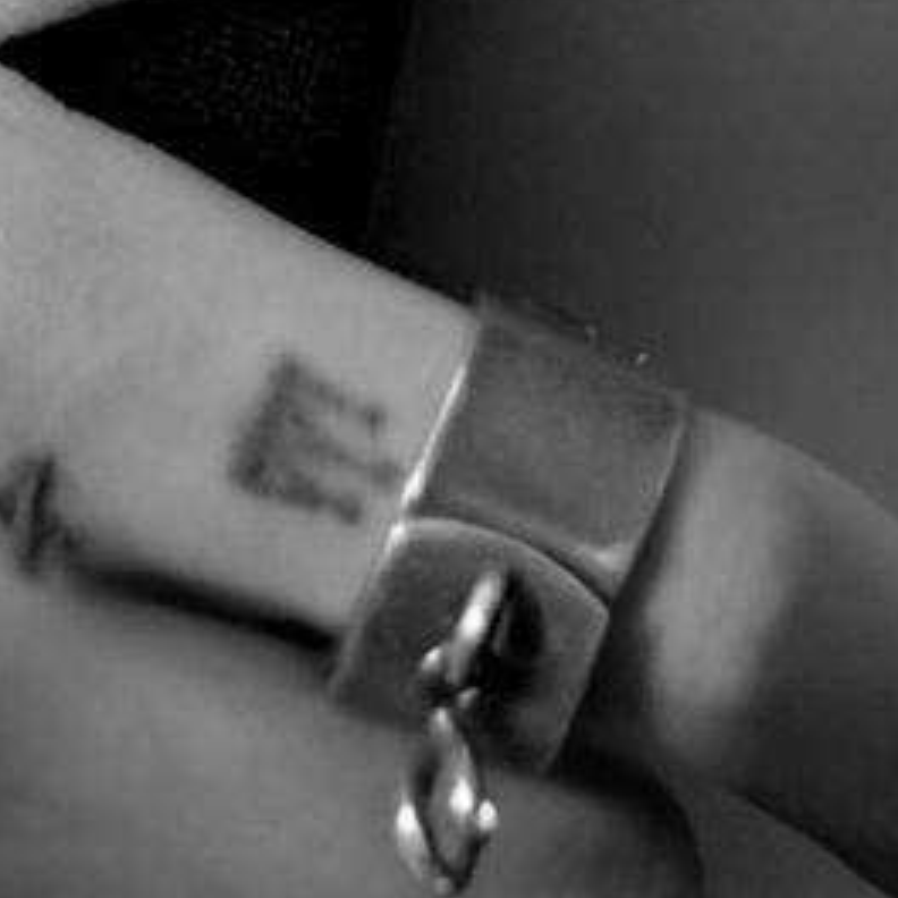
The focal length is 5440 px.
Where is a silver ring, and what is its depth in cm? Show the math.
Pixel: (508, 566)
Endpoints: (416, 872), (583, 335)
Size in pixels = sqrt((583 - 416)^2 + (872 - 335)^2) = 562 px
Real size: about 2.5 cm
Depth = focal length * real size / size in pixels = 5440 * 2.5 / 562 = 24.2 cm
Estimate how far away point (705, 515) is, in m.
0.242
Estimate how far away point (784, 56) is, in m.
0.288
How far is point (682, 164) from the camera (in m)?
0.288
